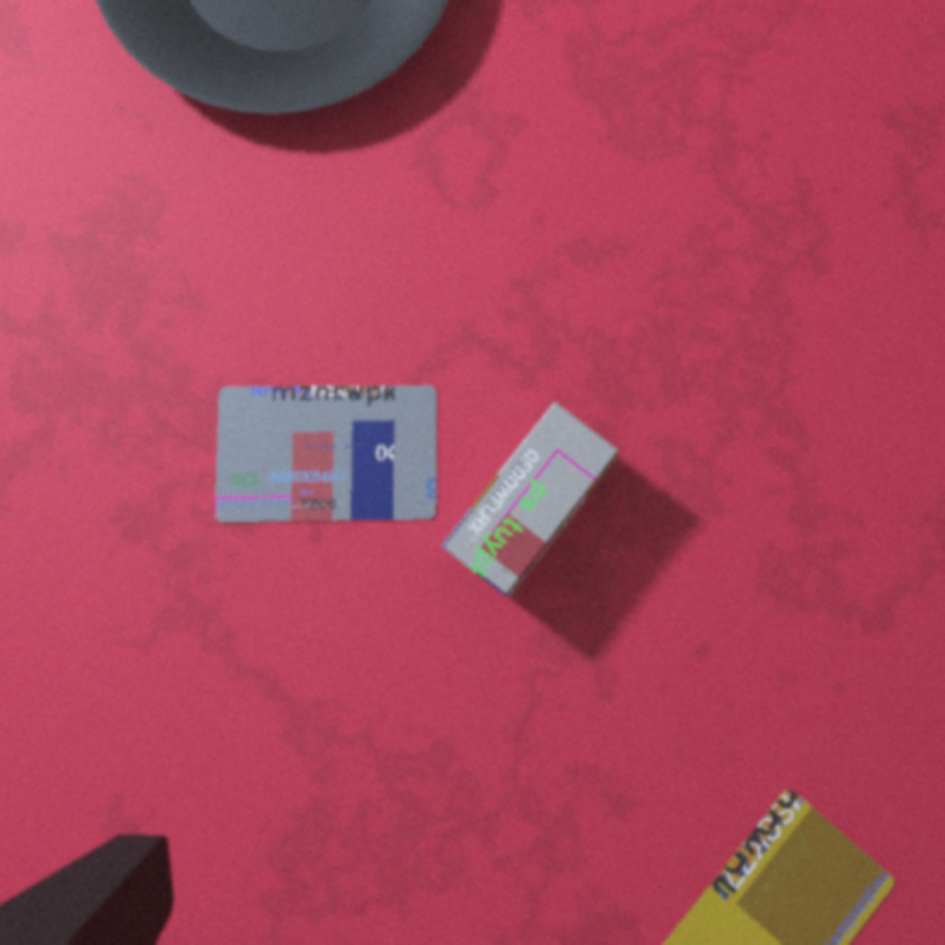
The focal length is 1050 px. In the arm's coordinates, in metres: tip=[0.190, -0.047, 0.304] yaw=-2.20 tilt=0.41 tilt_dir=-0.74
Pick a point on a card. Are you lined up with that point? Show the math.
Card: pixel (788, 886)
Spot straight below the gripper: (575, 704)
Error right in the picture ≈ 0.083 m
Error up in the picture ≈ -0.066 m
Picture right, in the arm's axes = (cos(yaw), sin(yaw)) = (cos(-2.20), sin(-2.20)) = (-0.589, -0.808)
Picture up, in the arm's axes = (-sin(yaw), cos(yaw)) = (0.808, -0.589)
Move = error right × picture right + error up × picture up = 0.083 × (-0.589, -0.808) + (-0.066) × (0.808, -0.589) = (-0.102, -0.028) m
New position = tip + move = (0.190, -0.047) + (-0.102, -0.028) = (0.088, -0.075) m
Length of the move = √((-0.102)² + (-0.028)²) = 0.106 m
Lined up (within 0.02 m)? 0.106 ≥ 0.02, so no
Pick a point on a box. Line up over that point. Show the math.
Box: pixel (530, 501)
Spot straight below the gripper: (575, 704)
Error right in the picture ≈ -0.020 m
Error up in the picture ≈ 0.075 m
Picture right, in the arm's axes = (cos(yaw), sin(yaw)) = (cos(-2.20), sin(-2.20)) = (-0.589, -0.808)
Picture up, in the arm's axes = (-sin(yaw), cos(yaw)) = (0.808, -0.589)
Move = error right × picture right + error up × picture up = -0.020 × (-0.589, -0.808) + 0.075 × (0.808, -0.589) = (0.072, -0.028) m
New position = tip + move = (0.190, -0.047) + (0.072, -0.028) = (0.262, -0.075) m
Length of the move = √(0.072² + (-0.028)²) = 0.077 m
Already lined up (within 0.02 m)? 0.077 ≥ 0.02, so no
